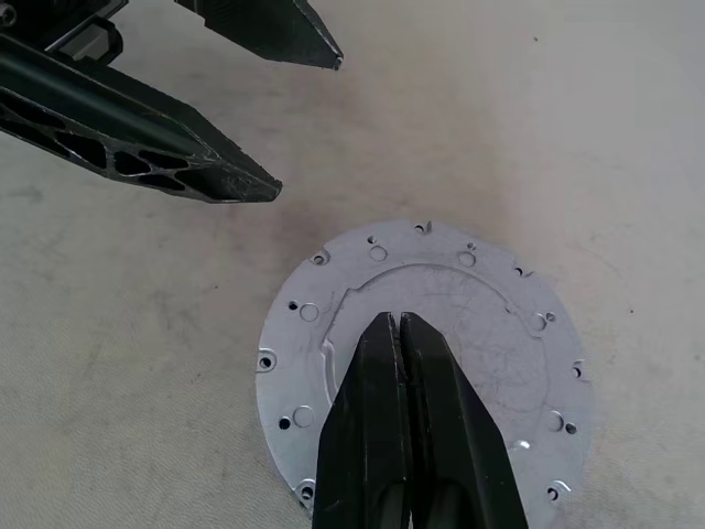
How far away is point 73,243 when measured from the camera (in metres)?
0.15

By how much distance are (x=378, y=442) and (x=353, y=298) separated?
0.06 meters

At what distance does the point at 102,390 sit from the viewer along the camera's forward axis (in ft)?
0.44

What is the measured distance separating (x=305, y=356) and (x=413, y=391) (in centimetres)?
4.0

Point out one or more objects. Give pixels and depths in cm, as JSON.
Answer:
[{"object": "lid", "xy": [485, 347], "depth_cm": 10.9}]

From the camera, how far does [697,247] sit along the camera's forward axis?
7.10 inches

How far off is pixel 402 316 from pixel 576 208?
0.12 m

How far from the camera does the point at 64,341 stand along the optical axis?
0.454 feet

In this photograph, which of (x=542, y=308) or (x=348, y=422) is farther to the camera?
(x=542, y=308)

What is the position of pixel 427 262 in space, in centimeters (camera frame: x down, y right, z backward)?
(0.0, 2.2, -12.0)

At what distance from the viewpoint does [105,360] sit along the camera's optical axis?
13.6 centimetres

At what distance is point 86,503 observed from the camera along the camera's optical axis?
0.395 ft

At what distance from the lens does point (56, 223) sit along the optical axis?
0.15 meters

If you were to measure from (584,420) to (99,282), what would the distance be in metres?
0.15

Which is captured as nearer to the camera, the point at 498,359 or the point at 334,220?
the point at 498,359

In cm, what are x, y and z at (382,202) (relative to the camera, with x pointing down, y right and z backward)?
(-2.4, 1.4, -17.0)

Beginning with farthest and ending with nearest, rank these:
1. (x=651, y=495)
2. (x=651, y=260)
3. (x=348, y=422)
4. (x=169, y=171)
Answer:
(x=651, y=260)
(x=651, y=495)
(x=169, y=171)
(x=348, y=422)

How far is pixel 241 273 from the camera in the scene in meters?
0.15
